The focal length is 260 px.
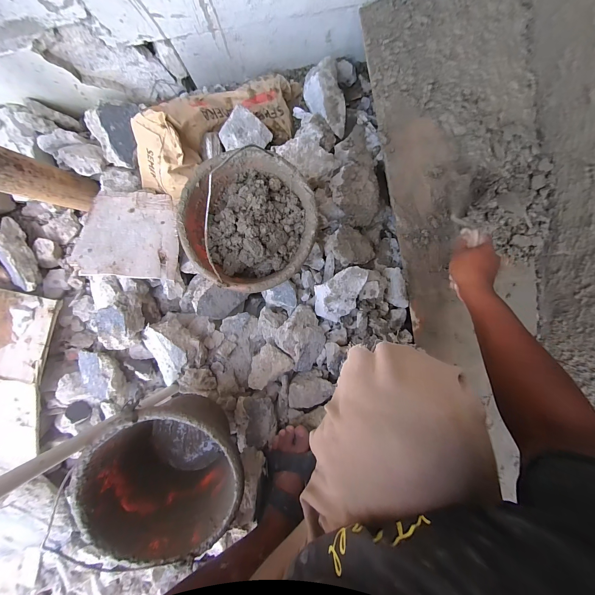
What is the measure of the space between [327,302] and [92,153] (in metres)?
0.72

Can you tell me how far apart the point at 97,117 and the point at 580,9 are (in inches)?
39.87

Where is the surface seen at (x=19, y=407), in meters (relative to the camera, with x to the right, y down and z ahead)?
(-0.771, 0.305, 0.729)

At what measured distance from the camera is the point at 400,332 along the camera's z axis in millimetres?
644

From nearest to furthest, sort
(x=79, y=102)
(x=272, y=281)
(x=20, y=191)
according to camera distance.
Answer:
(x=272, y=281) → (x=20, y=191) → (x=79, y=102)

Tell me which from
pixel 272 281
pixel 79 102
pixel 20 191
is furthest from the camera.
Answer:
pixel 79 102

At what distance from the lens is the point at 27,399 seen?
73.3 cm

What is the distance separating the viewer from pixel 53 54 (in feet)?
1.90

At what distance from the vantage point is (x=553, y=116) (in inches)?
21.05

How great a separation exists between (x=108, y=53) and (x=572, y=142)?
1.01 m

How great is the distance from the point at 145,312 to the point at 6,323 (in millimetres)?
448

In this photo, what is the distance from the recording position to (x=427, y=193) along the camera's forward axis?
591 mm

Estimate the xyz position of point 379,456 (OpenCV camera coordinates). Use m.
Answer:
(0.067, 0.131, 0.217)

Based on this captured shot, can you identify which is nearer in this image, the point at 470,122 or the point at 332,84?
the point at 470,122

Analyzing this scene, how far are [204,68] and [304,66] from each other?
27.0 cm

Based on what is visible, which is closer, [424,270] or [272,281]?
[272,281]

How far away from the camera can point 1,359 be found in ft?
2.37

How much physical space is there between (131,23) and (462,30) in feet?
2.27

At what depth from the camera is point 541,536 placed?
16.3 cm

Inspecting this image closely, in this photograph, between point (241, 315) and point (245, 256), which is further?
point (241, 315)

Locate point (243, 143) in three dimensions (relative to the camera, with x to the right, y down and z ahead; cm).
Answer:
(-12.9, -37.0, 63.1)

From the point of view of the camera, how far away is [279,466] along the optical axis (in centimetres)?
51.1

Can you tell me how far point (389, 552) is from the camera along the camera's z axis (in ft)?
0.65
